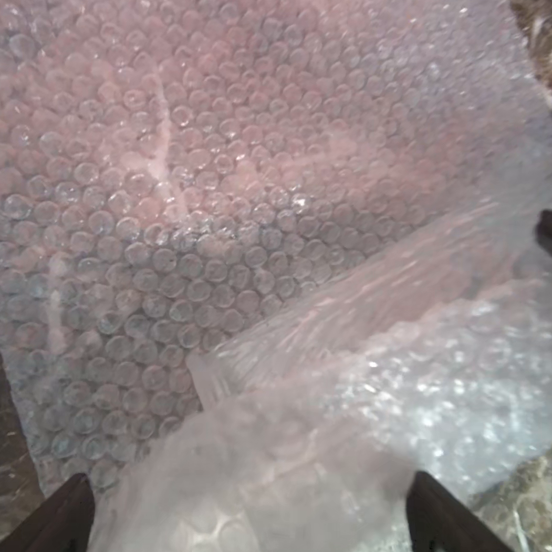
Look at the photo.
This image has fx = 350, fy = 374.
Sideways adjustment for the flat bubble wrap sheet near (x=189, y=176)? left 2.6 centimetres
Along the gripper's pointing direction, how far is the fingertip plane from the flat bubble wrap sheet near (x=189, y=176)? 10.0 centimetres
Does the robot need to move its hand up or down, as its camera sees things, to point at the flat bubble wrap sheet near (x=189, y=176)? up
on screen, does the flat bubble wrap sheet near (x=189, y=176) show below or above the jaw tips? above
